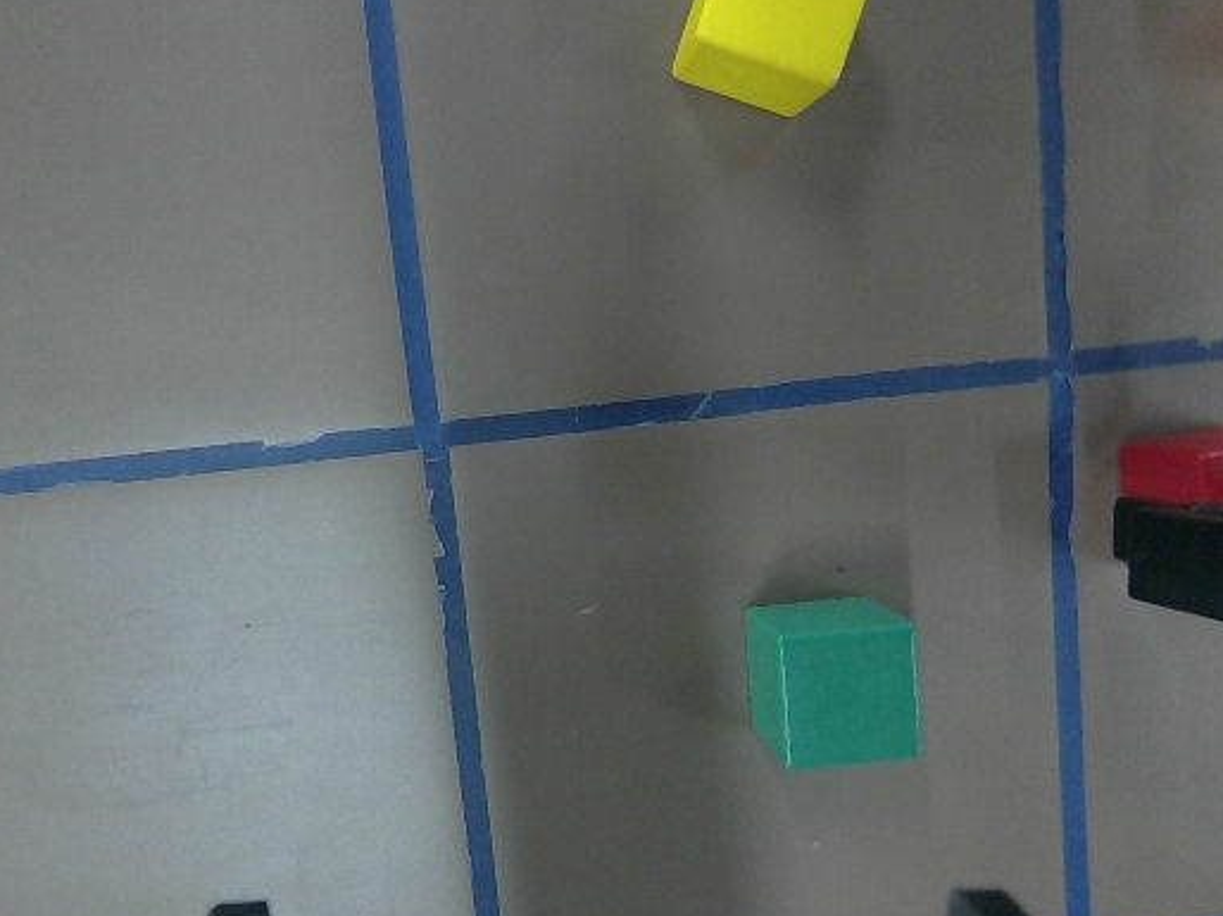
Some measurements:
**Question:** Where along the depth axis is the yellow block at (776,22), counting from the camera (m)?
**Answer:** The yellow block at (776,22) sits 0.354 m from the camera.

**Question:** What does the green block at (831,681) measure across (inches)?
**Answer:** The green block at (831,681) measures 2.5 in across.

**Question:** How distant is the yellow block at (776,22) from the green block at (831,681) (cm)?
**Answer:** The distance from the green block at (831,681) to the yellow block at (776,22) is 21.9 cm.

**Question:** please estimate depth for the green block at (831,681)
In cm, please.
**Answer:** The green block at (831,681) sits 38.1 cm from the camera.

